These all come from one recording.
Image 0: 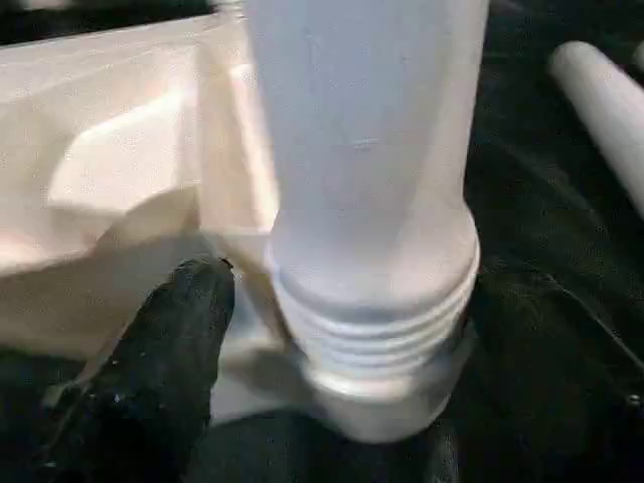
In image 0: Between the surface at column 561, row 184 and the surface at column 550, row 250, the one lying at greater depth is the surface at column 561, row 184.
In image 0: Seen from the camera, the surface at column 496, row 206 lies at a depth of 24.0 cm.
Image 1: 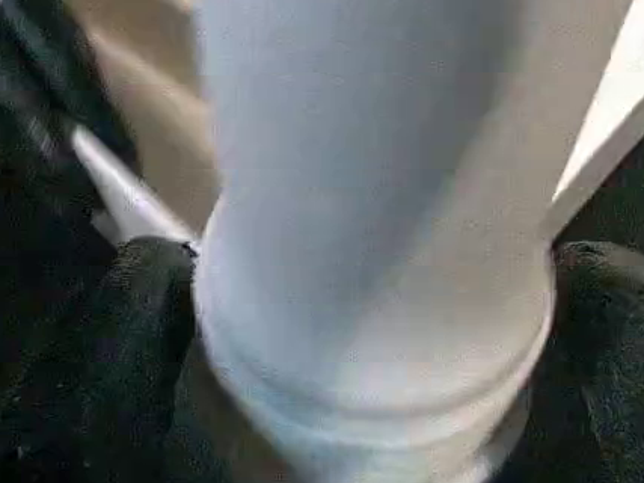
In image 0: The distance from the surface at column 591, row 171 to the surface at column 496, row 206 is 7.9 cm.
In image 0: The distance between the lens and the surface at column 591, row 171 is 26.1 cm.
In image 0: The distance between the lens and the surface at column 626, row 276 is 19.3 cm.
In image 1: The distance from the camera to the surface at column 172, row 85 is 22.5 cm.
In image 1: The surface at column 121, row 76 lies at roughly 22.7 cm from the camera.
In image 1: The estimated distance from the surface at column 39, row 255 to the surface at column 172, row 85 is 8.4 cm.
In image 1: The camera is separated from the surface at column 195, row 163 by 20.4 cm.
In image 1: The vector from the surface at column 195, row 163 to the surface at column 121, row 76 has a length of 5.5 cm.
